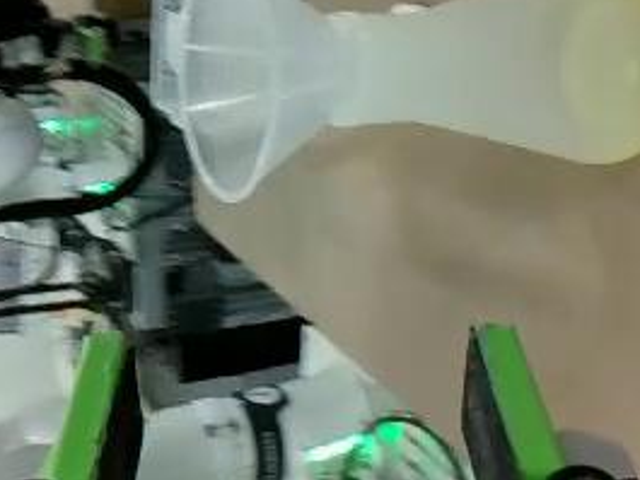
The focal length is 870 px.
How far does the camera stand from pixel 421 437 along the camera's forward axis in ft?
2.971

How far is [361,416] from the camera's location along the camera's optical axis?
0.978 m

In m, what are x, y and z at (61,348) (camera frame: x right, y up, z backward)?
(-0.843, -0.368, -2.774)

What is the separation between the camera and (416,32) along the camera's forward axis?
34.8 centimetres

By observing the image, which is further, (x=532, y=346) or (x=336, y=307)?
(x=336, y=307)

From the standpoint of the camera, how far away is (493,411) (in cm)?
12.4

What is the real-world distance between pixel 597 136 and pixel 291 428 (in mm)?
631

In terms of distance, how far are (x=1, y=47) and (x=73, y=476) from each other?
0.614 metres

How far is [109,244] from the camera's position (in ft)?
6.929

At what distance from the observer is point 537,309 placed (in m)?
0.516

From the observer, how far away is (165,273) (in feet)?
6.861

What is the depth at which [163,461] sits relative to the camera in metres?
0.884

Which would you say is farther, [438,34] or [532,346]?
[532,346]

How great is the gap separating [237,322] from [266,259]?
141.4cm

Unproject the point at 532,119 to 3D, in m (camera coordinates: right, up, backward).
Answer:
(0.095, 0.052, -0.378)

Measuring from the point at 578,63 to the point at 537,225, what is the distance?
6.12 inches

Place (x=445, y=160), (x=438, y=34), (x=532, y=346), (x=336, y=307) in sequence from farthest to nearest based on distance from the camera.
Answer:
(x=336, y=307), (x=445, y=160), (x=532, y=346), (x=438, y=34)

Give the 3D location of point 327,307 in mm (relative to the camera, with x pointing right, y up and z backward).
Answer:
(7, -60, -772)

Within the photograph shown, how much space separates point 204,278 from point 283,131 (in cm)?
190.2

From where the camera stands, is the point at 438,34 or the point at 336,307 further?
the point at 336,307

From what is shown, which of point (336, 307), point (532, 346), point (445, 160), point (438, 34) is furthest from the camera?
point (336, 307)

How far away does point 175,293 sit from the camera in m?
2.169

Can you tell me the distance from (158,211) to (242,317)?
43.6cm
